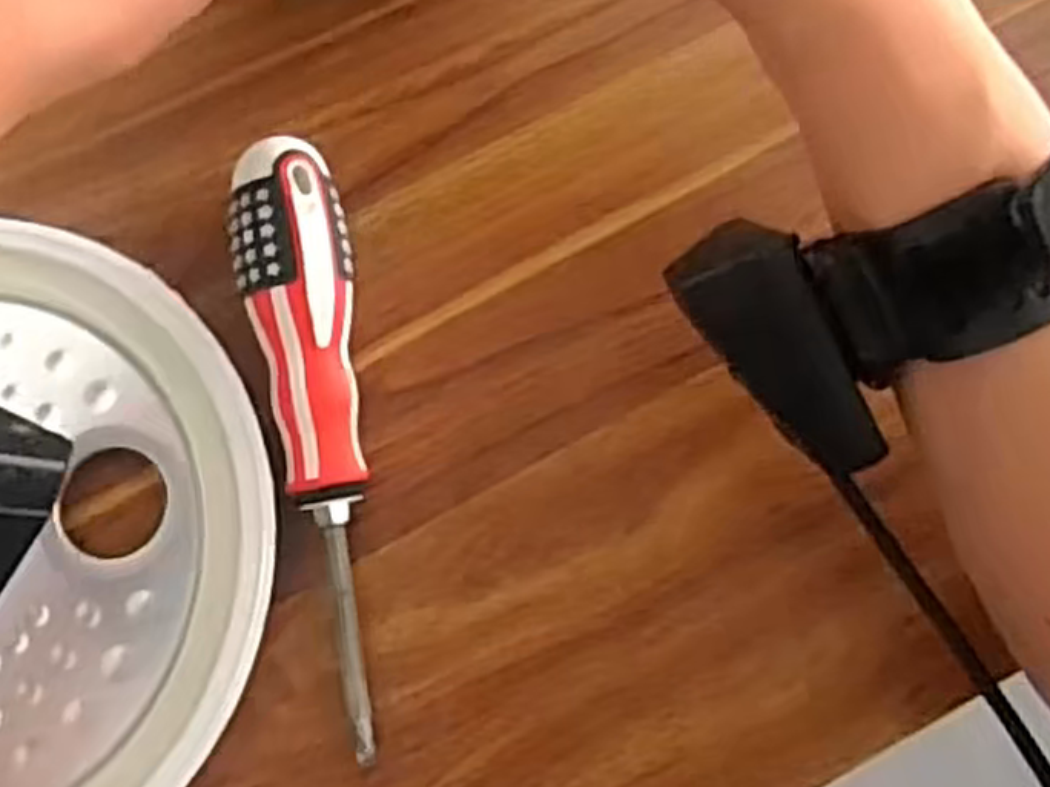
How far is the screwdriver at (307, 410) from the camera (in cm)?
34.2
